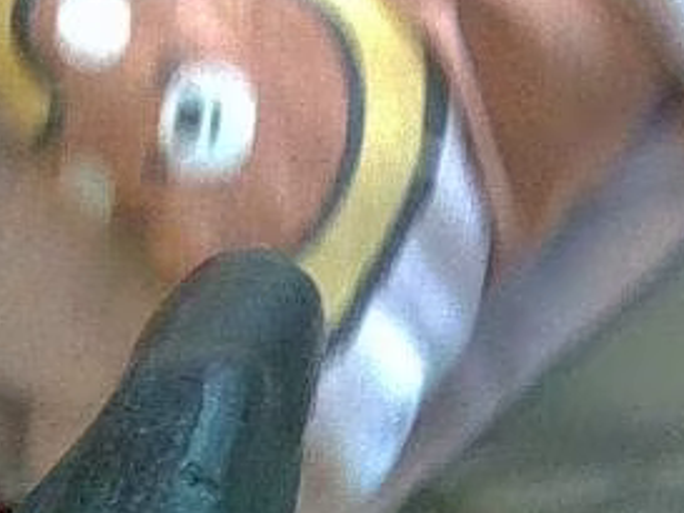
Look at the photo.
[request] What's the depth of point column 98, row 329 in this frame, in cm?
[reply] 15.7cm
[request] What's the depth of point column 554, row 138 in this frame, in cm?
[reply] 15.7cm
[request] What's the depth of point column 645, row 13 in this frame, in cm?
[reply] 15.2cm
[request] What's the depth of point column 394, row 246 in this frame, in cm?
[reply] 14.5cm
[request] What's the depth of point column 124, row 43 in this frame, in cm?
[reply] 13.3cm
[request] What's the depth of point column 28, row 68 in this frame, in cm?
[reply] 13.5cm
